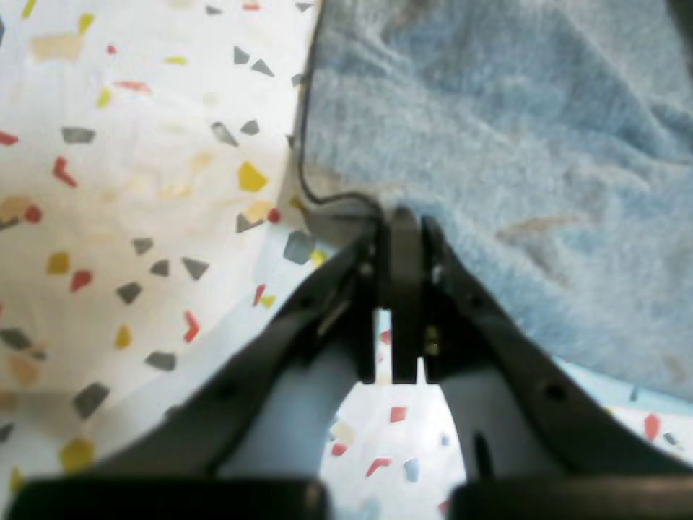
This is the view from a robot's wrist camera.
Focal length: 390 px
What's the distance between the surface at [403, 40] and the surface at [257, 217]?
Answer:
4.1 inches.
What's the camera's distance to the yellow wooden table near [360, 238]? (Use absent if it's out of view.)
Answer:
absent
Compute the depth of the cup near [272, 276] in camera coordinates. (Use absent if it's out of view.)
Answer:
absent
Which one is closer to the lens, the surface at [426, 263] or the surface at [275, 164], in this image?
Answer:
The surface at [426, 263].
